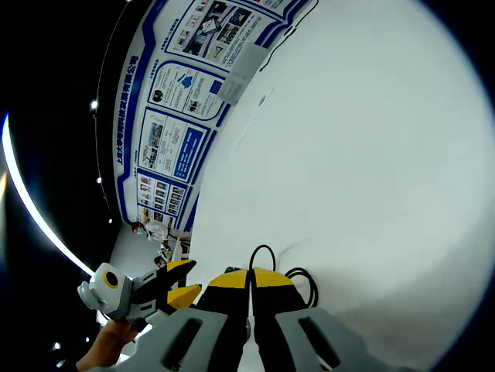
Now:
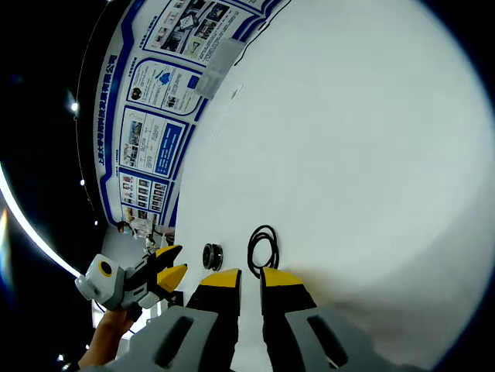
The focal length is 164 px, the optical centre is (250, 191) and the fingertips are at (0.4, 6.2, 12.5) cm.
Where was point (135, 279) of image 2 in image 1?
[143, 292]
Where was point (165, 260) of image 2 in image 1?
[177, 275]
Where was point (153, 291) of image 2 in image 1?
[162, 310]
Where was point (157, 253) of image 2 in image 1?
[168, 267]
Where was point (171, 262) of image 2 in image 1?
[183, 276]
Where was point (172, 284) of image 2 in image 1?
[184, 304]
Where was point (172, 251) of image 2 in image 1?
[185, 266]
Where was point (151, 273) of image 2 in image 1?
[161, 289]
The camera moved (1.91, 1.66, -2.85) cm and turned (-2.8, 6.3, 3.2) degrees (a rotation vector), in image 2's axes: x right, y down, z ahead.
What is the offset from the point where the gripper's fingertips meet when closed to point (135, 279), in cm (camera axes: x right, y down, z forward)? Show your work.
Match in image 1: (143, 292)
Lens distortion: too large to triangulate
Estimated depth: about 19.0 cm
Right of the camera: about -18.7 cm
Down from the camera: about 14.2 cm
From the fingertips = (right, down, depth) - fingertips = (-18.7, 14.2, 19.0) - (0.4, 6.2, 12.5) = (-19.1, 8.0, 6.5) cm
Between the fingers? no
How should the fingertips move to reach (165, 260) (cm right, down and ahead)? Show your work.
Match in image 1: (177, 275)
Lens distortion: too large to triangulate
Estimated depth: about 21.3 cm
Right of the camera: about -13.1 cm
Down from the camera: about 10.6 cm
From the fingertips = (right, down, depth) - fingertips = (-13.1, 10.6, 21.3) - (0.4, 6.2, 12.5) = (-13.5, 4.4, 8.8) cm
Between the fingers? no
